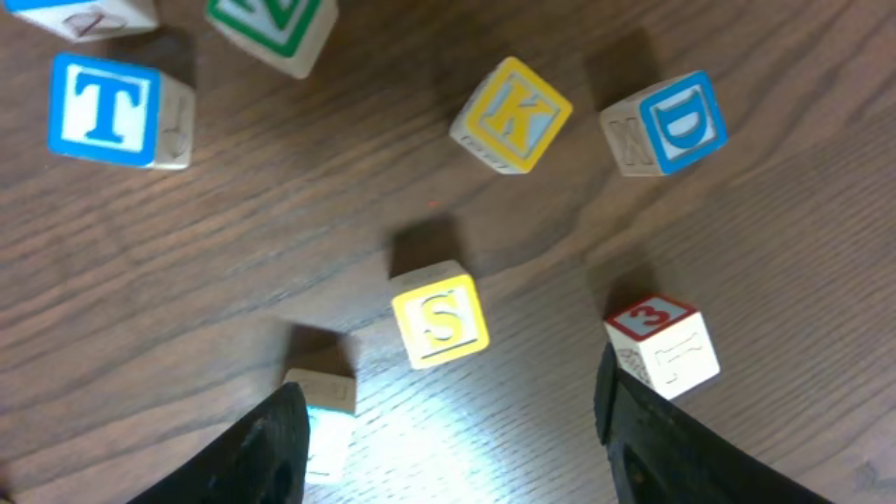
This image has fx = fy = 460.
1. Suppose the frame gets spun around a half turn. Would the yellow-faced cube at (514, 114) then be to the left or right of the pale-sided cube at (122, 109)?
left
2. The gripper is over the yellow-faced cube at (514, 114) and must go to the pale-sided cube at (122, 109). Which way across the image should it move, left or right?
left
